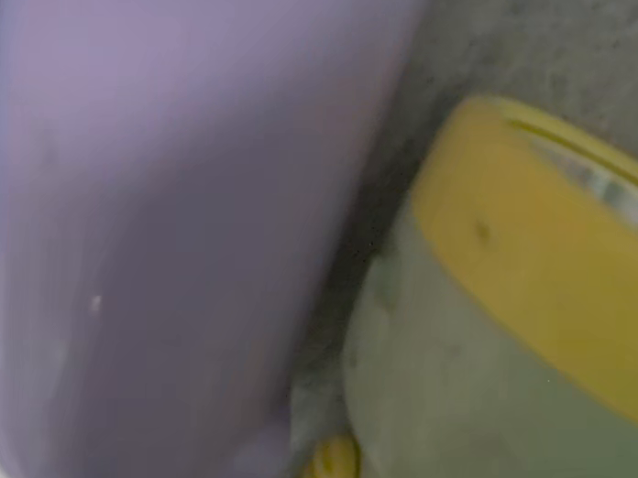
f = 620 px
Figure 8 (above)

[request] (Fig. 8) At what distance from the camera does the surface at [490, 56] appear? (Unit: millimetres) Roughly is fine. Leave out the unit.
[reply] 81
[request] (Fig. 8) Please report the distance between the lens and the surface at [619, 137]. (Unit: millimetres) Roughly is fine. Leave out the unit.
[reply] 81
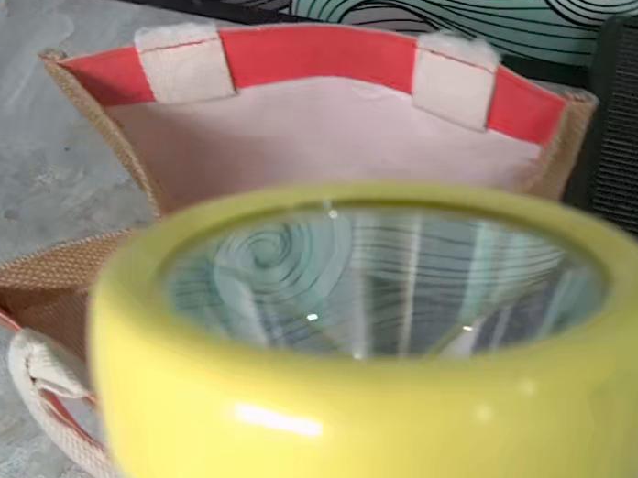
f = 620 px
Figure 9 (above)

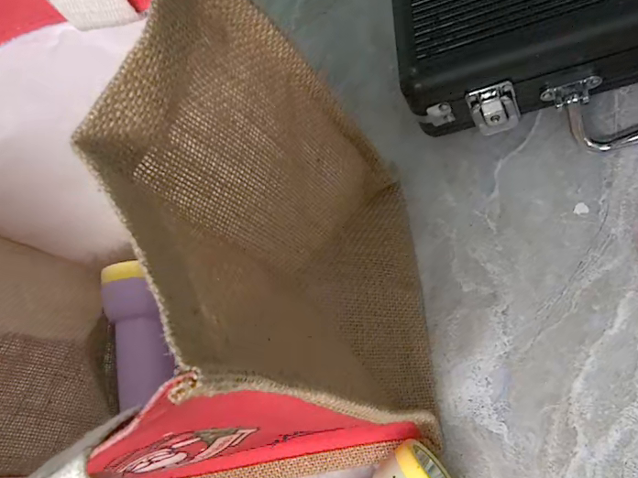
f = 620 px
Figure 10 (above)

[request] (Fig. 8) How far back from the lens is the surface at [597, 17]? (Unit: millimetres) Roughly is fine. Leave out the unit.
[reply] 78
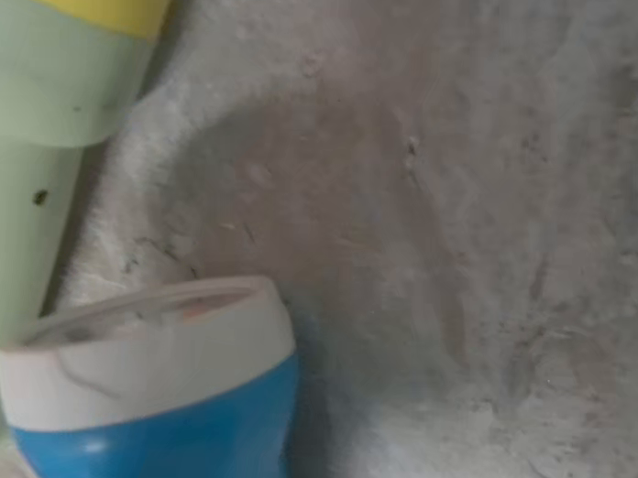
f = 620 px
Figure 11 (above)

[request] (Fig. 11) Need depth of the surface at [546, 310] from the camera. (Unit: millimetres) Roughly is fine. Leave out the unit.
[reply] 106
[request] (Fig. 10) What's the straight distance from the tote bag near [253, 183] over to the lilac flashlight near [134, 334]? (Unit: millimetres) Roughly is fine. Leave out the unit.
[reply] 174
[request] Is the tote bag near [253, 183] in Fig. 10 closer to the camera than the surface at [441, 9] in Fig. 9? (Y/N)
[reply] Y
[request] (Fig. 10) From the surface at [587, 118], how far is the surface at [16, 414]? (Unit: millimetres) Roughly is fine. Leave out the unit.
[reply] 384
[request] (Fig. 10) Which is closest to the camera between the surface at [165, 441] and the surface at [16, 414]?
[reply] surface at [165, 441]
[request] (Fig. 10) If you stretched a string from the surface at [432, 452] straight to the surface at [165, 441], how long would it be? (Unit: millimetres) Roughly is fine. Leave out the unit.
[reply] 194
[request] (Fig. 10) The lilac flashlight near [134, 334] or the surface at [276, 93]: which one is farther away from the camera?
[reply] lilac flashlight near [134, 334]
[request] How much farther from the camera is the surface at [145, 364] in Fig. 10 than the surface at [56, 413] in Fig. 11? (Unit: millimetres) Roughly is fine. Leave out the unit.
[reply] 315
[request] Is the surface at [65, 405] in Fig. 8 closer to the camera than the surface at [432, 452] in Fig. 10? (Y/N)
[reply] Y
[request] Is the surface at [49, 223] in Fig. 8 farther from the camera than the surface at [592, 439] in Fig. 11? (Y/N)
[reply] N
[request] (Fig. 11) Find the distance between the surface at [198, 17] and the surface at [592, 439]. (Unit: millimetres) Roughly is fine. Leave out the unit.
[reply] 107
